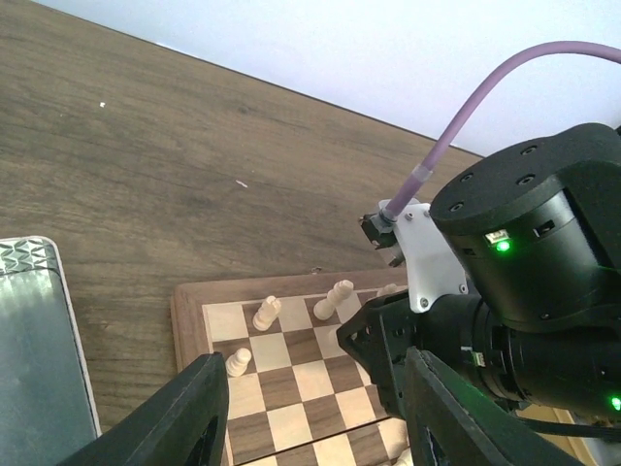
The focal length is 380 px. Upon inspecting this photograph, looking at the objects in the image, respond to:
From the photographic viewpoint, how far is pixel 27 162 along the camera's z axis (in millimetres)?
352

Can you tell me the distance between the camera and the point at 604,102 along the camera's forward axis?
73.7 centimetres

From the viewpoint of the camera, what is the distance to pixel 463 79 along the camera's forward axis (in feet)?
2.196

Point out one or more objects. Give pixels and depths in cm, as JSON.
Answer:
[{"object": "silver tin", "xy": [33, 340], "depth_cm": 26.9}, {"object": "bench", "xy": [147, 127], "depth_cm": 44.2}]

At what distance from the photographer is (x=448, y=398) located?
0.067 m

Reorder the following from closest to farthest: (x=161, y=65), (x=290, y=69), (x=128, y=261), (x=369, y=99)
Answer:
(x=128, y=261) → (x=161, y=65) → (x=290, y=69) → (x=369, y=99)

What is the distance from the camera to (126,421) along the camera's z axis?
0.060 meters

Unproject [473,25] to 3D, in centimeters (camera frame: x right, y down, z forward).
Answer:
(25.3, -33.3, 59.6)

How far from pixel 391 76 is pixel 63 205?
537mm

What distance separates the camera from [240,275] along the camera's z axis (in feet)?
1.232

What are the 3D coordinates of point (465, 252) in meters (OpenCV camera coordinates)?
(0.060, 0.007, 0.150)

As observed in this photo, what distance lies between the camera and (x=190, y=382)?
0.244ft

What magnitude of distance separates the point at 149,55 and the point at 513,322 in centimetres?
56.1

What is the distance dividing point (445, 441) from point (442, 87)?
2.341ft

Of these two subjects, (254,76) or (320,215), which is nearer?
(320,215)

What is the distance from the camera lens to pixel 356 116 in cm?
65.8

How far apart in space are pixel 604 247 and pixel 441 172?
1.842 ft

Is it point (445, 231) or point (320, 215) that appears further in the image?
point (320, 215)
